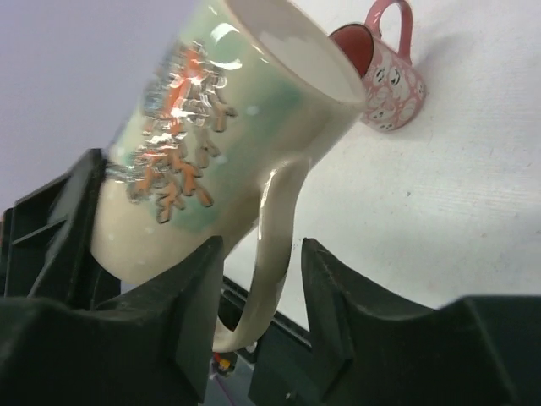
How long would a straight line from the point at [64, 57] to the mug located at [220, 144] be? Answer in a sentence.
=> As the crow flies, the point at [64, 57] to the mug located at [220, 144] is 68.3 centimeters.
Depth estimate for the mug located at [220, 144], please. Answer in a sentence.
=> From the look of it, the mug located at [220, 144] is 12.1 centimeters from the camera.
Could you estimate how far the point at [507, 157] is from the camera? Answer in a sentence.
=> The picture puts the point at [507, 157] at a depth of 32.7 centimeters.
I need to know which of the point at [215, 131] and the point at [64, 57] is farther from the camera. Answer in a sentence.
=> Seen from the camera, of the point at [215, 131] and the point at [64, 57] the further one is the point at [64, 57].
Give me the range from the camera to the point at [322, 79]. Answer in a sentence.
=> The picture puts the point at [322, 79] at a depth of 11.9 centimeters.
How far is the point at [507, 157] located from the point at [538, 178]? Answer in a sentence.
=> The 3D distance between the point at [507, 157] and the point at [538, 178] comes to 3.4 centimeters.
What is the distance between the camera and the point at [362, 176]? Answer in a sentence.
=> The distance from the camera to the point at [362, 176] is 45.3 centimeters.
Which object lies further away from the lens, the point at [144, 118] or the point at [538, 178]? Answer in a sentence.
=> For the point at [144, 118] versus the point at [538, 178], the deeper object is the point at [538, 178].
